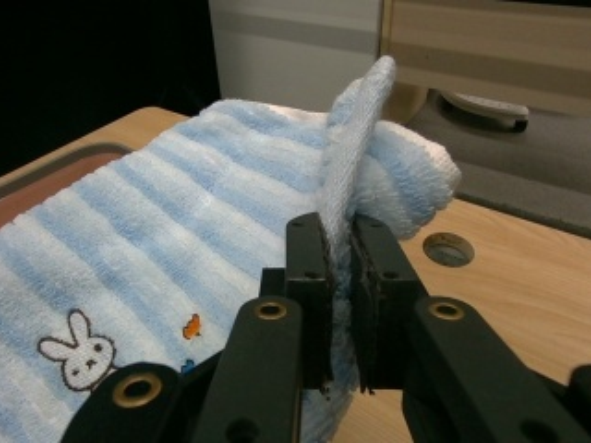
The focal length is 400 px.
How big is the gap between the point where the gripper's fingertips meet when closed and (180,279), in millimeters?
65

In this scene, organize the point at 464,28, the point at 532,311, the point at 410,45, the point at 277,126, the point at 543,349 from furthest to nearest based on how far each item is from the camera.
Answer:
the point at 410,45 → the point at 464,28 → the point at 532,311 → the point at 543,349 → the point at 277,126

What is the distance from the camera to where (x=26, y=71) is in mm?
1261

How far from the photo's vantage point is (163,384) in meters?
0.057

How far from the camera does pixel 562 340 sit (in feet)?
1.039

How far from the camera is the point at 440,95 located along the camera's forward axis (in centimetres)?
200.0

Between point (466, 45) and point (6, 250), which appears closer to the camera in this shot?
point (6, 250)

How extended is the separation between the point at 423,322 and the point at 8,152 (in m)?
1.582

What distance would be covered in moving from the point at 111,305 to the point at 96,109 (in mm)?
1574

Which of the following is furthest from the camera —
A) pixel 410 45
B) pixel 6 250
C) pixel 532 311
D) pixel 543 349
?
pixel 410 45

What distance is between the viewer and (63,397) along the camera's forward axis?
0.119 meters

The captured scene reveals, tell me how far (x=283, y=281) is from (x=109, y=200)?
115mm

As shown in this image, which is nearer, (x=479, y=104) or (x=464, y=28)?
(x=464, y=28)

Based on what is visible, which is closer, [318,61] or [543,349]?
[543,349]

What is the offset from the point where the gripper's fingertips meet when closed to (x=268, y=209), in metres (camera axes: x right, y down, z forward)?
(-0.020, -0.011, 0.051)

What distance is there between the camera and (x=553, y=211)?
4.298ft

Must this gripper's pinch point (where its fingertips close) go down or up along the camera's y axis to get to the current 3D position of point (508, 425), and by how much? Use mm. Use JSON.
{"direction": "down", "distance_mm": 17}

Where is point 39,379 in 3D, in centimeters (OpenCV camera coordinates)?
(-7.9, 4.9, 12.3)

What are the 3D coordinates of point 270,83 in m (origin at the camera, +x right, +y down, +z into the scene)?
(-0.102, -0.566, 1.651)

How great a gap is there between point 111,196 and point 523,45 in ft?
4.335

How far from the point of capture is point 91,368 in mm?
126

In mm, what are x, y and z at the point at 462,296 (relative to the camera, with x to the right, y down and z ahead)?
(148, 66, 354)

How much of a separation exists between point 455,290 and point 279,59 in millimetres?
1405

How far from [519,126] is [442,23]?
0.744 m

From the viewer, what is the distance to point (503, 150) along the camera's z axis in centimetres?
159.9

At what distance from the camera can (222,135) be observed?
19.3 cm

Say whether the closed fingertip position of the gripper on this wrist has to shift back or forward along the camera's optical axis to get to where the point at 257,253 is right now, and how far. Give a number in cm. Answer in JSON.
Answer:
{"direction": "forward", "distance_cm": 3.5}
